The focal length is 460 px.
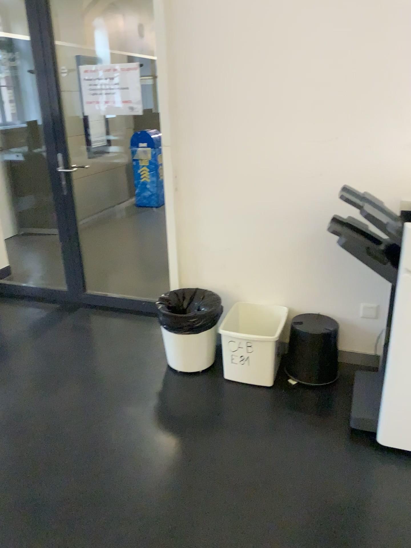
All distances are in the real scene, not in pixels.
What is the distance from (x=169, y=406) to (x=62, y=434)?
1.73 feet

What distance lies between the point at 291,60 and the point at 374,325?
4.71 ft

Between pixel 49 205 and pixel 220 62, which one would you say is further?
pixel 49 205

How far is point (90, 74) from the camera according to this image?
2.92m

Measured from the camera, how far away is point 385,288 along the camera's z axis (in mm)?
2408

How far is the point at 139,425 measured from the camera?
219 cm

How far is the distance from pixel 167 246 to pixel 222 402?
1.00 meters

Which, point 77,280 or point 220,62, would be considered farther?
point 77,280

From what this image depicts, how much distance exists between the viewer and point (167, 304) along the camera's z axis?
2666mm

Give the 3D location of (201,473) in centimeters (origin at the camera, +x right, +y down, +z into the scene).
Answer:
(-1, 85, 190)

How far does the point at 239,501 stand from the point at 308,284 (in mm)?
1243

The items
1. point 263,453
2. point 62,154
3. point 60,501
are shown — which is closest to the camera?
point 60,501

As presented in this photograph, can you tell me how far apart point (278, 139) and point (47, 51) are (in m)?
1.68

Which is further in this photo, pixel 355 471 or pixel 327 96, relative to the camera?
pixel 327 96

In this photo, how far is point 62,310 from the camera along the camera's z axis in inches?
136

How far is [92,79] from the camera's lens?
2.92 m

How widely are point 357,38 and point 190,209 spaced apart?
1203mm

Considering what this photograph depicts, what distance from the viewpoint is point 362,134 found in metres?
2.23

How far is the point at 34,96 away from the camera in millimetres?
3080

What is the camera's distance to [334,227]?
1.91 meters

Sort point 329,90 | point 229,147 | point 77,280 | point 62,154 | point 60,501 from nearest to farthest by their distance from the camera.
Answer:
point 60,501, point 329,90, point 229,147, point 62,154, point 77,280

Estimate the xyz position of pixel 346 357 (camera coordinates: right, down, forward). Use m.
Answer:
(0.82, 0.52, 2.63)

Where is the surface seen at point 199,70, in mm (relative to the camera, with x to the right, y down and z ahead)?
(-29, -1029, 2377)
